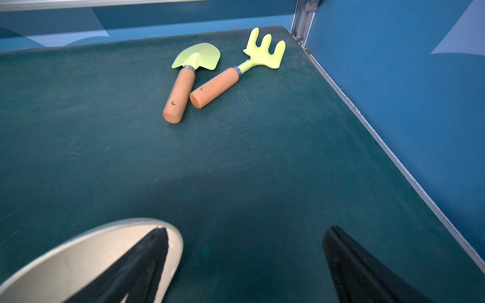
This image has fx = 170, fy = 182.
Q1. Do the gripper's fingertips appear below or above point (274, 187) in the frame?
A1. below

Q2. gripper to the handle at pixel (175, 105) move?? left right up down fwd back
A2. left 9.6 cm, up 2.9 cm, forward 16.7 cm

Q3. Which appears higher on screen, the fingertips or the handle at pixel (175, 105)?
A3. the handle at pixel (175, 105)

